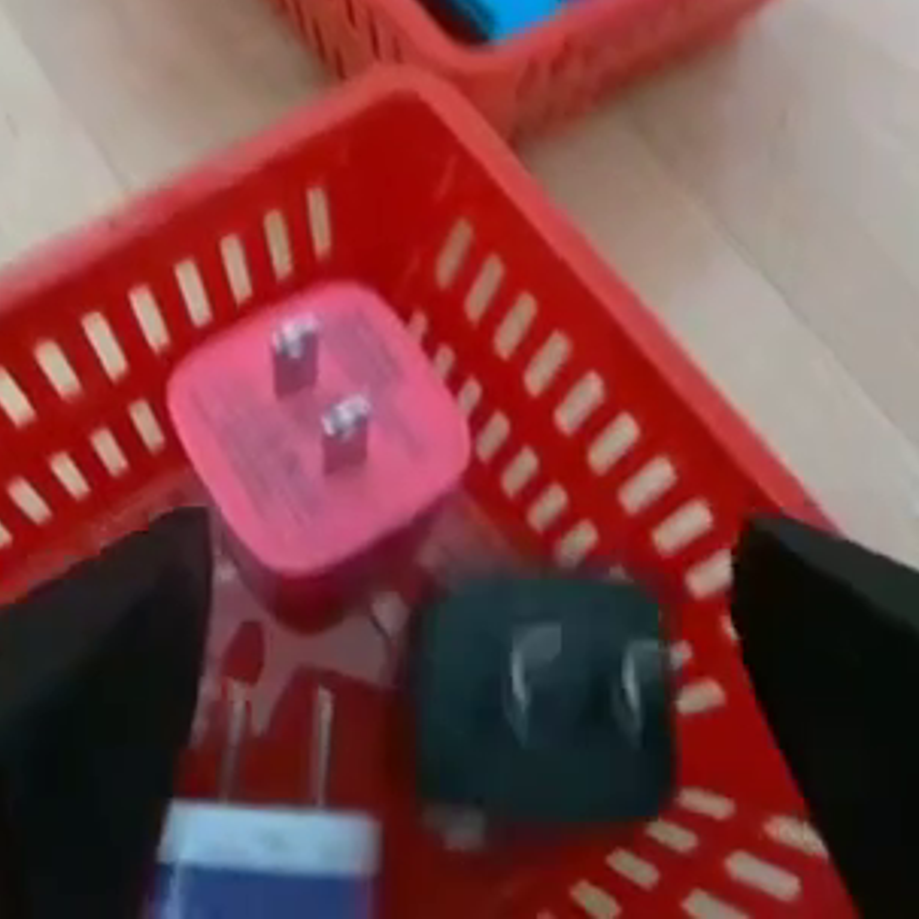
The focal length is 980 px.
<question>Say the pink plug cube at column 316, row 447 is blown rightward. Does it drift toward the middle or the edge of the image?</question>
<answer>The middle</answer>
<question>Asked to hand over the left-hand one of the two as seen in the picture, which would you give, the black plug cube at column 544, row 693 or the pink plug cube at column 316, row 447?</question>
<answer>The pink plug cube</answer>
